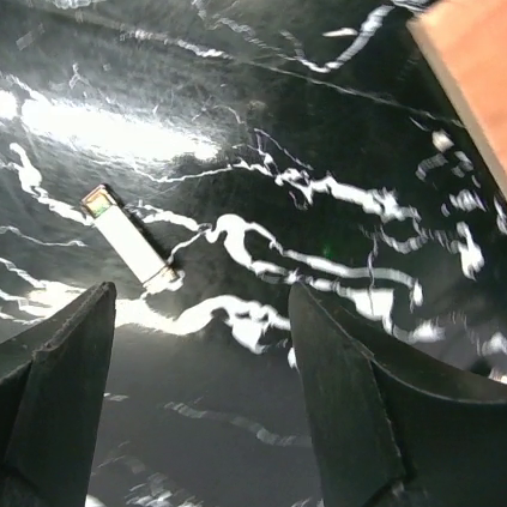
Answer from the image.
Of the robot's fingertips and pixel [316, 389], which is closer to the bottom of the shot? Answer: Pixel [316, 389] is nearer the bottom of the shot than the robot's fingertips.
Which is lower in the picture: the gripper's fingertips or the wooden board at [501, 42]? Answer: In the picture, the gripper's fingertips appear lower than the wooden board at [501, 42].
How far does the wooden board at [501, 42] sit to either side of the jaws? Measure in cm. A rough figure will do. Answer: Maybe 12 centimetres right.
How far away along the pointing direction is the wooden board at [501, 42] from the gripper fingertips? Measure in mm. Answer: Still 96 millimetres.
